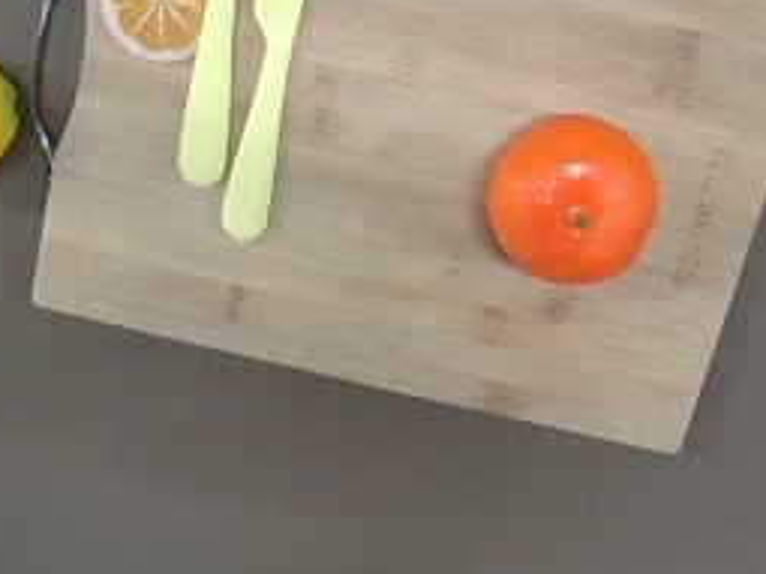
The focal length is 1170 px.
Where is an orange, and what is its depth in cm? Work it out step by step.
Position in the image: (569, 199)
Edge pixels: (485, 199), (659, 199)
Span in pixels = 659 - 485 = 174 px
Physical span ≈ 7.5 cm
Depth = focal length · physical span / span in pixels = 1170 · 7.5 / 174 = 50.4 cm
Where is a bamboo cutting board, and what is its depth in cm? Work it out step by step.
Position in the image: (419, 130)
Edge pixels: (84, 55), (758, 223)
Span in pixels = √((758 - 84)² + (223 - 55)²) = 695 px
Physical span ≈ 32.6 cm
Depth = focal length · physical span / span in pixels = 1170 · 32.6 / 695 = 54.9 cm
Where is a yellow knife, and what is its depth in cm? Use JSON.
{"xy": [277, 55], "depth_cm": 53.2}
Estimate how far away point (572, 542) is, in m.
0.609
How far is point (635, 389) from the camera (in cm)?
57.6
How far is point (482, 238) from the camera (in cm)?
55.8
